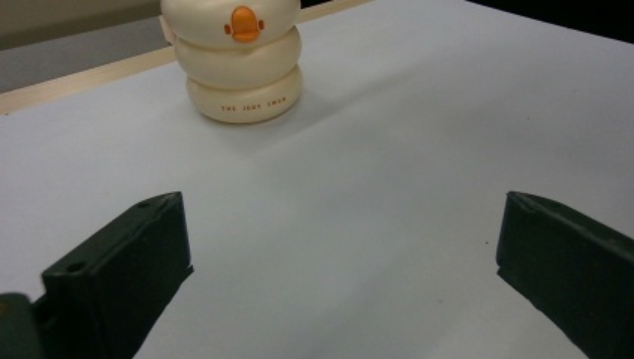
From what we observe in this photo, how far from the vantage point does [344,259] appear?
19.4 cm

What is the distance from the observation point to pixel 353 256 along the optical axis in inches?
7.69

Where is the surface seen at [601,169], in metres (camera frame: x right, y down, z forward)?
(0.215, -0.007, 0.244)

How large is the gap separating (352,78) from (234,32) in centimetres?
15.4

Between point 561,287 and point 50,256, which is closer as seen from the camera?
point 561,287

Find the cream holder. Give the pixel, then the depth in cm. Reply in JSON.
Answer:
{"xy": [241, 63], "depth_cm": 23.7}

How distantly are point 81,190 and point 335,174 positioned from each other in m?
0.18

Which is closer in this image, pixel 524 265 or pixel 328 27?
pixel 524 265

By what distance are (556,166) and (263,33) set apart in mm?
241

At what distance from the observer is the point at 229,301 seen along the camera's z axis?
0.18 m

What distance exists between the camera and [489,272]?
187 mm

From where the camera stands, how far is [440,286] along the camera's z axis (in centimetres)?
18.2

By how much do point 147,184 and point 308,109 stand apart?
0.492ft

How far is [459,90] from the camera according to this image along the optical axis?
324 millimetres

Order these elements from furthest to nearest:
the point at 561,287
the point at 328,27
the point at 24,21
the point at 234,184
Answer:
the point at 24,21 → the point at 328,27 → the point at 234,184 → the point at 561,287

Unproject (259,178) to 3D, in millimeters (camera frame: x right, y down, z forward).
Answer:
(-42, -1, 239)

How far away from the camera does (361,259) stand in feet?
0.64

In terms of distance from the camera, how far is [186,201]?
224 millimetres
